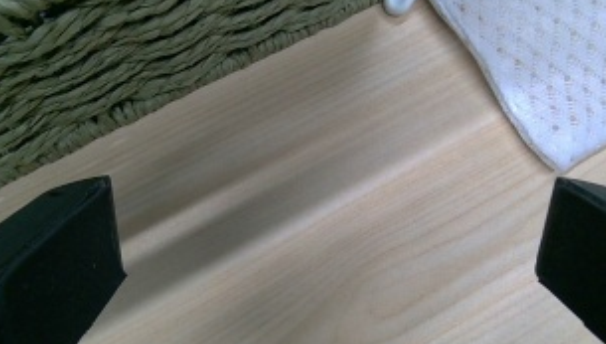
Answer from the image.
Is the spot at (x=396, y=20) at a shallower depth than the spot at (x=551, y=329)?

No

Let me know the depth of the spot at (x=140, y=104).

I'd say 14.6 cm.

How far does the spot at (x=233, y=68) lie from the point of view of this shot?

Roughly 15.5 cm from the viewpoint.

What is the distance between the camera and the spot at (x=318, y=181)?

It's 14.9 cm away.

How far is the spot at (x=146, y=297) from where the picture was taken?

That's 13.5 cm.

